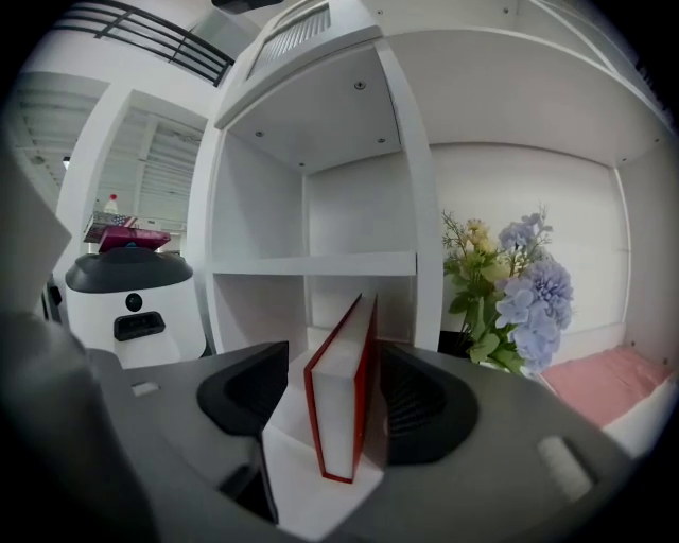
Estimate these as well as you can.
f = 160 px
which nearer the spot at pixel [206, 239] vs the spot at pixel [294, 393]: the spot at pixel [206, 239]
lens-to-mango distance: not in view
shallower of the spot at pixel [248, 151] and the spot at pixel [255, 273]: the spot at pixel [255, 273]
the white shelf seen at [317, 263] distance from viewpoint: 122 mm
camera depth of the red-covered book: 89 mm
